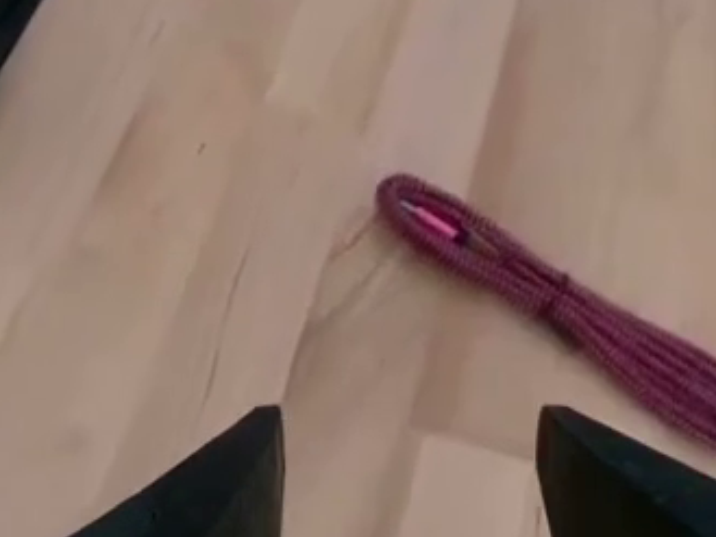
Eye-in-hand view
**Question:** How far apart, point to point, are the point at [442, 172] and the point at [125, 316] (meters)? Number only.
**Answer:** 0.137

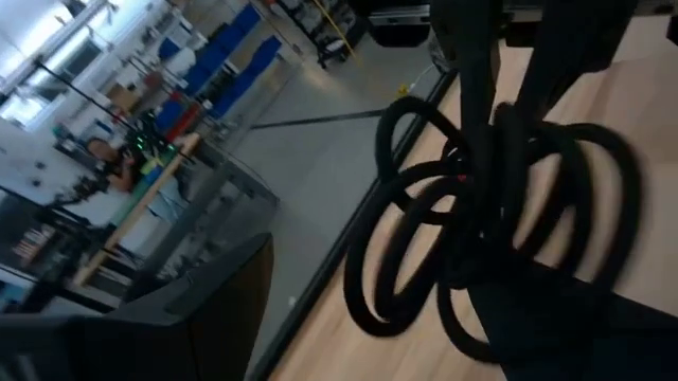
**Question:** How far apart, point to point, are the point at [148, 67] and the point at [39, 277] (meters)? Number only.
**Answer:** 2.774

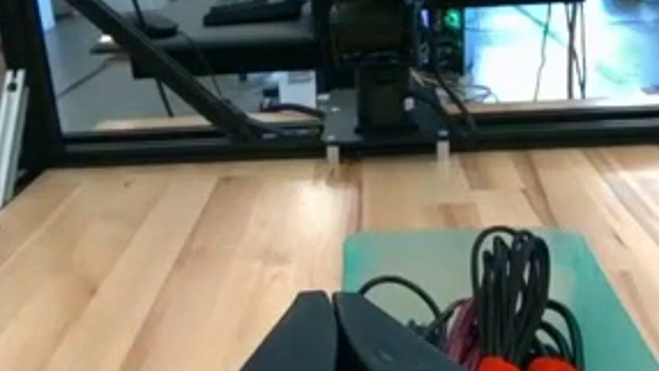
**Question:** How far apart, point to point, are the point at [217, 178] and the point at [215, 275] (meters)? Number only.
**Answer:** 0.207

